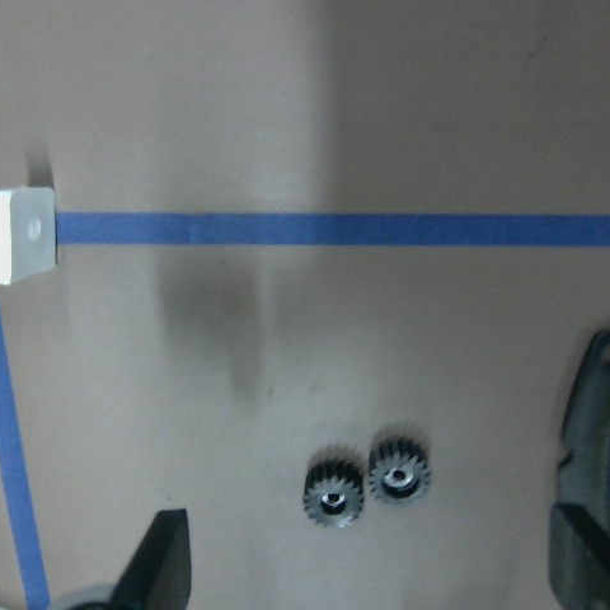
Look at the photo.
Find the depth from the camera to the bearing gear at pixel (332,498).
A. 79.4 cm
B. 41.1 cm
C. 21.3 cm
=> C.
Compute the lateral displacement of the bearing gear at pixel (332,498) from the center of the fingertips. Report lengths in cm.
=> 0.8 cm to the left
